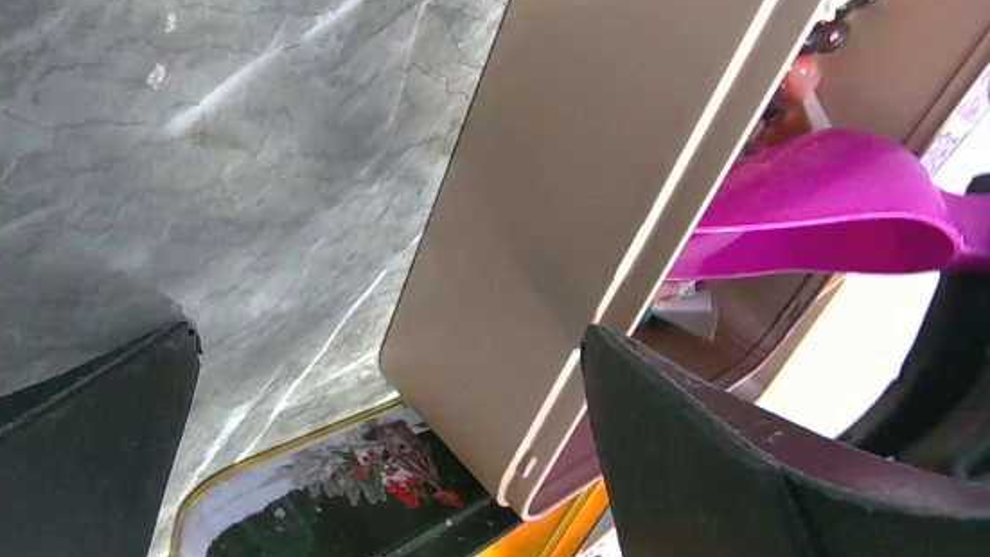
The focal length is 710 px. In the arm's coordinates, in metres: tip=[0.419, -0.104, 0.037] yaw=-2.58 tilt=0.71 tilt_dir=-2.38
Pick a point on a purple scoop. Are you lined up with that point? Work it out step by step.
Purple scoop: pixel (832, 200)
Where the gripper would land if it went straight down: (311, 266)
Offset right in the picture: about 0.129 m
Offset up in the picture: about -0.007 m (as if seen from straight overhead; perspective puts the point's pixel above the landing spot)
Picture right, in the arm's axes = (cos(yaw), sin(yaw)) = (cos(-2.58), sin(-2.58)) = (-0.846, -0.533)
Picture up, in the arm's axes = (-sin(yaw), cos(yaw)) = (0.533, -0.846)
Move = offset right * picture right + offset up * picture up = 0.129 * (-0.846, -0.533) + (-0.007) * (0.533, -0.846) = (-0.113, -0.063) m
Goal = tip + move = (0.419, -0.104) + (-0.113, -0.063) = (0.306, -0.167) m
Length of the move = sqrt((-0.113)^2 + (-0.063)^2) = 0.129 m
Lined up (within 0.02 m)? 0.129 >= 0.02, so no
